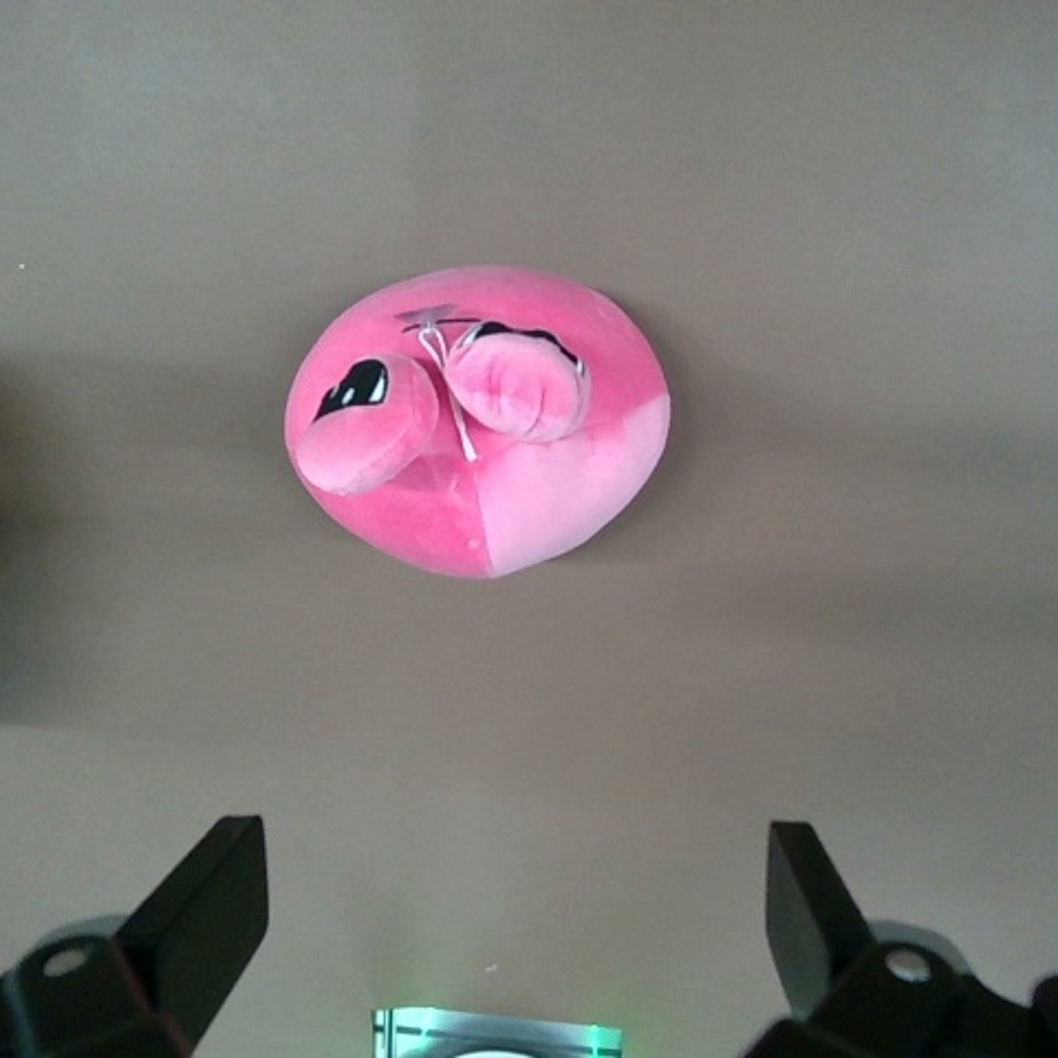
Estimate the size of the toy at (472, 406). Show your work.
Real size ~ 13.9 cm
Opposite edges: (424, 276), (530, 563)
Size in the image = sqrt((530 - 424)**2 + (563 - 276)**2) = 306 px
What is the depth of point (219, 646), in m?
0.56
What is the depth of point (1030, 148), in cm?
43.9
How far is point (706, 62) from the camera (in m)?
0.43
